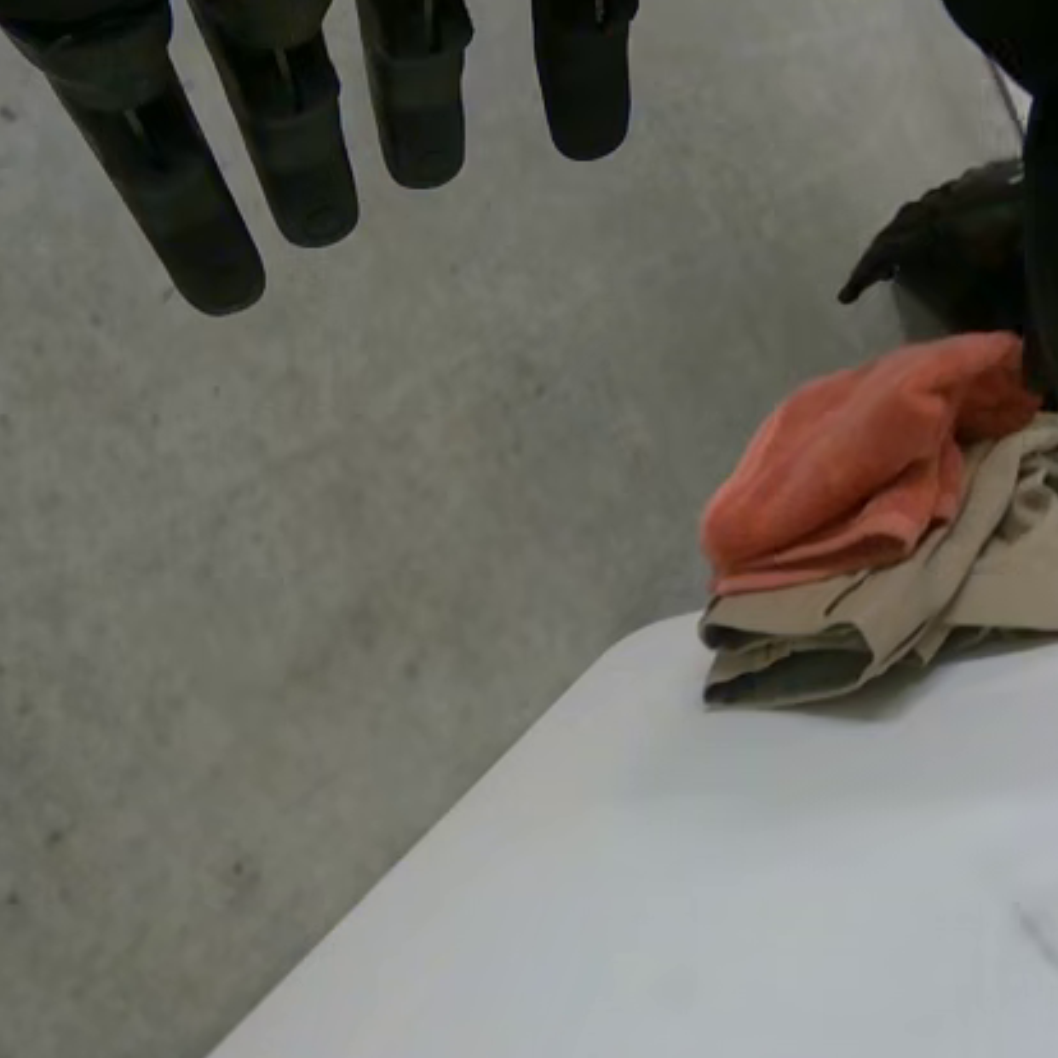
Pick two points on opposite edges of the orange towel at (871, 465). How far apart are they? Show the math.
True size ~ 22.3 cm
Edge pixels: (705, 527), (1038, 403)
Apparent size = sqrt((1038 - 705)**2 + (527 - 403)**2) = 355 px
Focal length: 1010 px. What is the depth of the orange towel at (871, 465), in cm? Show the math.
Distance from the camera = focal length * true size / apparent size = 1010 * 22.3 / 355 = 63.4 cm
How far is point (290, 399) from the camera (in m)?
0.79
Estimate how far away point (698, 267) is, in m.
1.27
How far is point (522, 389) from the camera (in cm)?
98.4
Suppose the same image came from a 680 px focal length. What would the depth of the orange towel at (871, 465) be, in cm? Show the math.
Distance from the camera = focal length * true size / apparent size = 680 * 22.3 / 355 = 42.7 cm
